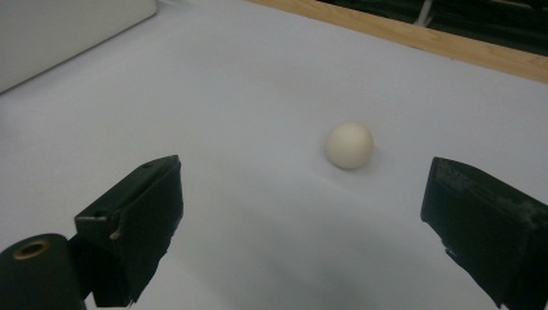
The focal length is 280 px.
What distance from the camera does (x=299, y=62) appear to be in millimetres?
356

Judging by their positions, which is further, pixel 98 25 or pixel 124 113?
pixel 98 25

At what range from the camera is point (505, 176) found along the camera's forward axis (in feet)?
0.800

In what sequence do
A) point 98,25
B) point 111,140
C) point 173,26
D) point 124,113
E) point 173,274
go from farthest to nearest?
point 173,26, point 98,25, point 124,113, point 111,140, point 173,274

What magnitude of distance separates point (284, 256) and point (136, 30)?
1.309ft

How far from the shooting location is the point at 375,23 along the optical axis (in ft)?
1.447

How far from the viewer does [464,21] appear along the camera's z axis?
5.094ft

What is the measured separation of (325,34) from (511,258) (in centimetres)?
38.4

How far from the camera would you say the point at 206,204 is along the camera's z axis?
239 mm

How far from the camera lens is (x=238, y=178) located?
0.830ft

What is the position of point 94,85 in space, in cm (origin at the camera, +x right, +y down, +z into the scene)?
(-21.9, -8.4, 34.2)

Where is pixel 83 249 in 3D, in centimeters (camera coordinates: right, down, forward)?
(-4.2, 2.1, 6.1)

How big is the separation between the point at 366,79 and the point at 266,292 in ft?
0.840

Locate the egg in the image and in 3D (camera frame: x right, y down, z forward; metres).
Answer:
(349, 146), at (0.062, -0.007, 0.227)

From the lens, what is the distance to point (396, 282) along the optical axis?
0.196 meters

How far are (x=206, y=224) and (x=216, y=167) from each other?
5.6 centimetres

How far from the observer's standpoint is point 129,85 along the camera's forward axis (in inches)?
13.38

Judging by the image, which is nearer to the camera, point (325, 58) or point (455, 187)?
point (455, 187)
